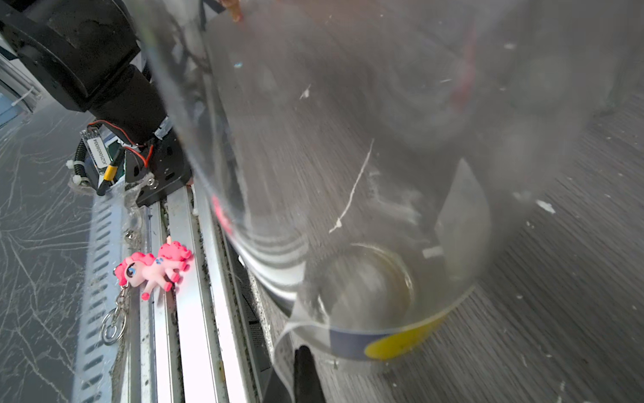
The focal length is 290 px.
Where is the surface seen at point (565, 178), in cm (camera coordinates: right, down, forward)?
(13.7, -1.2, 17.7)

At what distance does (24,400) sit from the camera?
7.79 inches

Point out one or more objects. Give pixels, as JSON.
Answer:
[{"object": "label", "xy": [398, 339]}]

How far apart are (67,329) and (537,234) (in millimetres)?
337

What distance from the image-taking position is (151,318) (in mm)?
204

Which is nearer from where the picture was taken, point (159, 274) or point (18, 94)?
point (159, 274)

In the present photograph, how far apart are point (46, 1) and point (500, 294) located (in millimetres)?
349

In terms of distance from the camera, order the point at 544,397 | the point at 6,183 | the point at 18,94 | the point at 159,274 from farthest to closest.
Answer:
the point at 18,94 → the point at 6,183 → the point at 159,274 → the point at 544,397

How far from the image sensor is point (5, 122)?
1.616 ft

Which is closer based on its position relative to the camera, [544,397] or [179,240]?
[544,397]

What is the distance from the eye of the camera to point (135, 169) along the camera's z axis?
279 mm

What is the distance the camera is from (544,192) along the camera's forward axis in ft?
0.58

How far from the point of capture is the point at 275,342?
0.18 m

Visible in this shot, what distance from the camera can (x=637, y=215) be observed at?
0.522 feet

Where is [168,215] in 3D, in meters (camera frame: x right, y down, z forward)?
(-0.141, 0.012, 0.251)

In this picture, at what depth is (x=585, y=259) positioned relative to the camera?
0.511ft

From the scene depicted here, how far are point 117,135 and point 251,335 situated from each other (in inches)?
9.73

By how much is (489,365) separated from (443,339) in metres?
0.02
